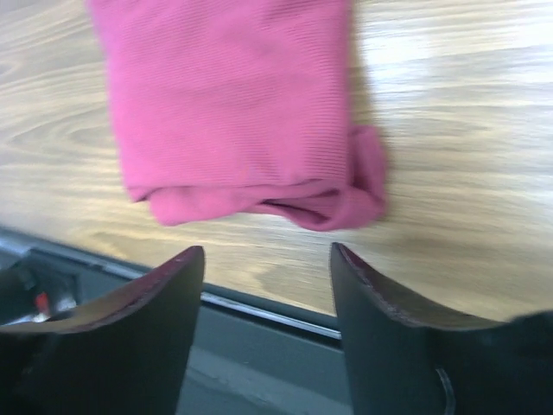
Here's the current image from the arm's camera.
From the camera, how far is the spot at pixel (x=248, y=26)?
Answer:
0.170 meters
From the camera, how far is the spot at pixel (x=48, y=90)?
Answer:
0.310 meters
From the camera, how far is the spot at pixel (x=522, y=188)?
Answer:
0.147 meters
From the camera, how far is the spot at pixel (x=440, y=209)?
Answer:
0.165 meters
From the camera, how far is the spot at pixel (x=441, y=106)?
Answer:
0.155 meters
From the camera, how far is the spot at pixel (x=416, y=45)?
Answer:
0.155 meters
